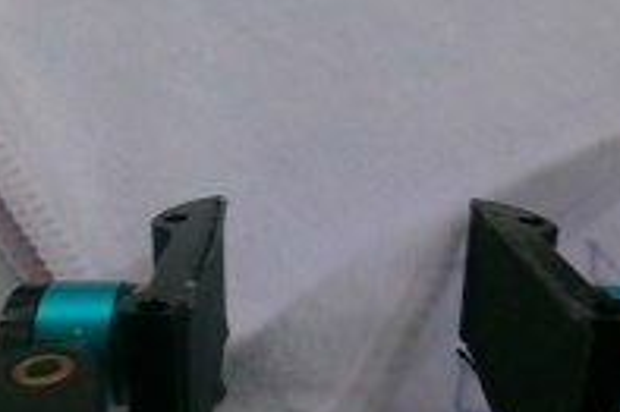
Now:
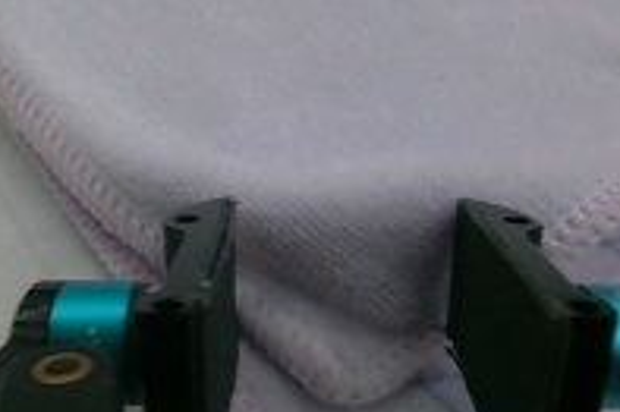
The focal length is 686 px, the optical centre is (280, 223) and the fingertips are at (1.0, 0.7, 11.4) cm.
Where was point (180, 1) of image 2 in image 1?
[134, 75]
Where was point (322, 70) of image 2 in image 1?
[271, 139]
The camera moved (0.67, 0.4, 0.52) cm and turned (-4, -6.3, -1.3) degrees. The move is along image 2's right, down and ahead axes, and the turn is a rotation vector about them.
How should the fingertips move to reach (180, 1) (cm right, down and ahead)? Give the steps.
In image 1: (134, 75)
Lens distortion: small
Corrected for the turn = (134, 75) rotated by (4, 6.3, 1.3) degrees = (213, 25)
Parallax in x = 213 - 180 = 33 px
Pixels from centre = 213 - 280 = -67 px
Depth = (focal length * move right - pixels from centre * move ahead) / parallax = (686 * 0.67 - (-67) * 0.52) / 33 = (459.62 - (-34.84)) / 33 = 494.46 / 33 = 15.0 cm
Right of the camera = (x - centre x) * depth / focal length = (180 - 280) * 15.0 / 686 = -2.2 cm
Down from the camera = (y - centre y) * depth / focal length = (1 - 223) * 15.0 / 686 = -4.9 cm
From the fingertips = (right, down, depth) - fingertips = (-2.2, -4.9, 15.0) - (1.0, 0.7, 11.4) = (-3.2, -5.6, 3.6) cm
Would closing now pinch that exact spot? no
